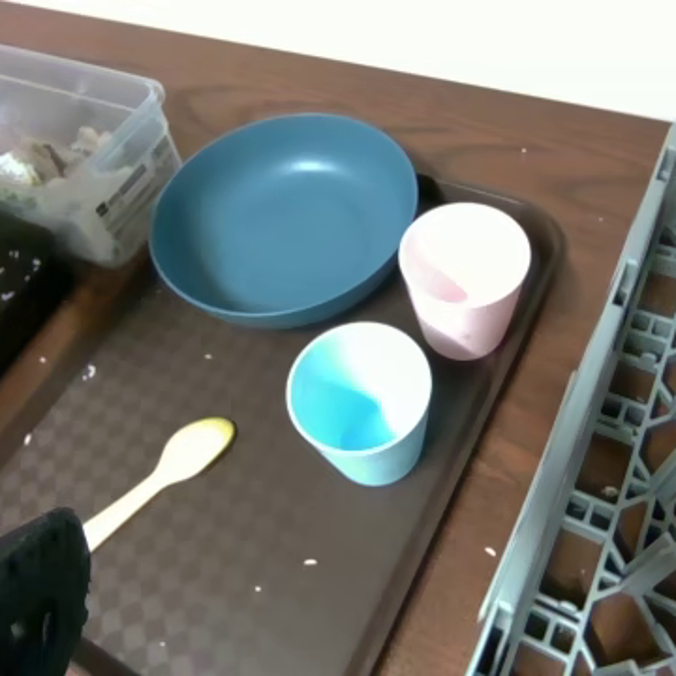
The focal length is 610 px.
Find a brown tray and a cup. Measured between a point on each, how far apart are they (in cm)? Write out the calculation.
Brown tray: at (265, 513), depth ~ 37.3 cm
Cup: at (466, 246), depth ~ 38.3 cm
Gap in the image plane ~ 20.6 cm
Depth gap = 38.3 - 37.3 = 1.0 cm
Straight-line distance = sqrt(gap in the image plane**2 + depth gap**2) = sqrt(20.6**2 + 1.0**2) = 20.6 cm
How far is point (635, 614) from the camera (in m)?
0.312
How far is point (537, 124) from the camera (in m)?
0.528
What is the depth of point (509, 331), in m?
0.415
